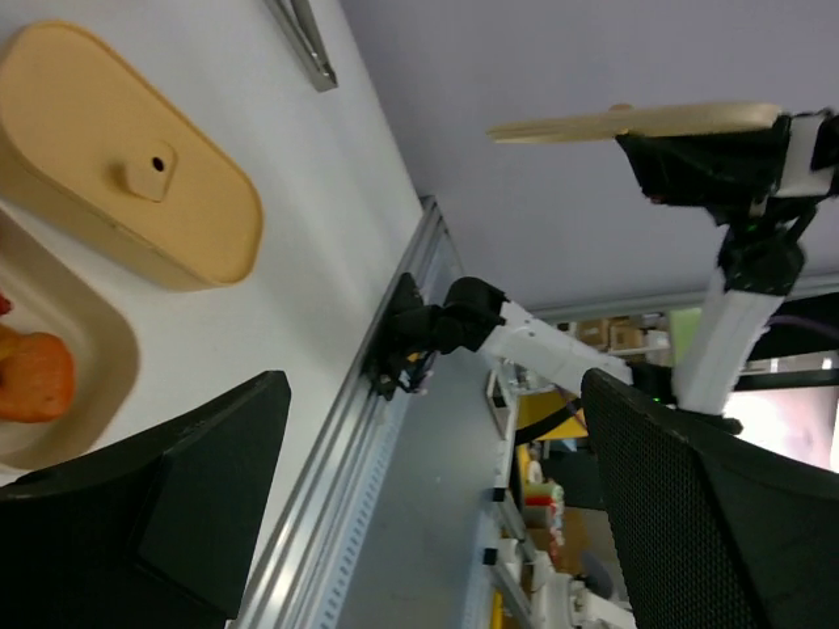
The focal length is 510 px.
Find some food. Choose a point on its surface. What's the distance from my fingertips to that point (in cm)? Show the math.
Where the fingertips would meet: at (429, 381), depth ≈ 14.9 cm
Food: at (36, 361), depth ≈ 27.2 cm
Ahead = object depth - fingertip depth = 27.2 - 14.9 = 12.3 cm
Right of the fingertips ≈ -21.1 cm
Down from the fingertips ≈ 0.5 cm
Straight-line distance = √(ahead² + right² + down²) = √(12.3² + (-21.1)² + 0.5²) = 24.4 cm
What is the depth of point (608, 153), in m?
0.806
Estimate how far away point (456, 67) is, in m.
0.760
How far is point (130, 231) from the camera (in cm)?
30.8
